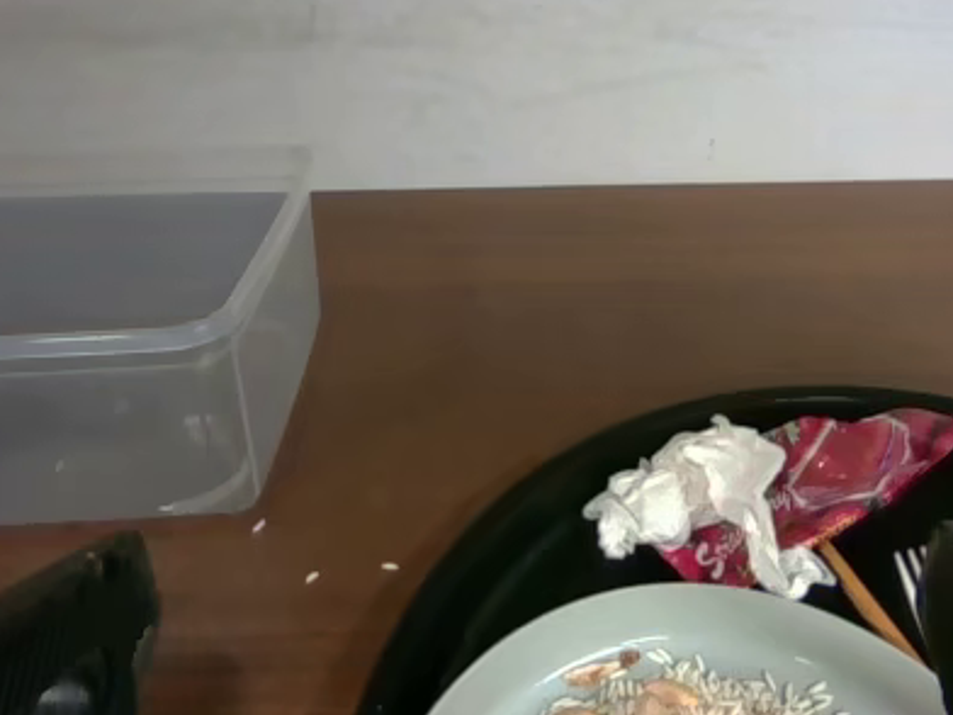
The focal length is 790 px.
how much do we shift the wrist sideways to center the fingers on the chopstick
Give it in cm. Round it. Don't use digits.
right: eleven centimetres
Looking at the image, is the plate @ (745, 628) situated on the gripper's left or right?
right
From the camera, how far is the plate @ (745, 628) in cm? Round it. Don't use digits.
twenty-six centimetres
How far does the hand have to reach forward to get level with the white tissue in cm? Round it. Don't use digits.
sixteen centimetres
